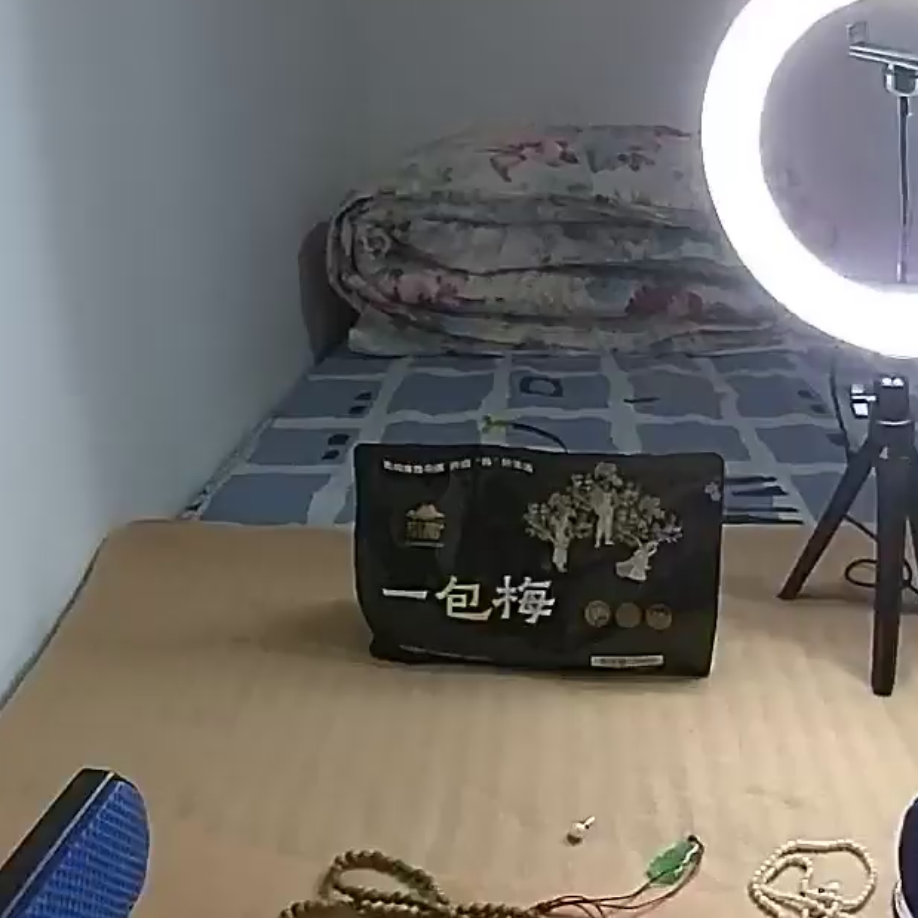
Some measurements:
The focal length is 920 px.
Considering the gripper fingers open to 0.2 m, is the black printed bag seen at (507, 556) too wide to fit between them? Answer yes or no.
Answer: no
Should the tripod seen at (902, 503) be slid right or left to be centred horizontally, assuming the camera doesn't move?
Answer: left
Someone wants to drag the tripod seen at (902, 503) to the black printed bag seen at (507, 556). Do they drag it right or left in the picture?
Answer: left
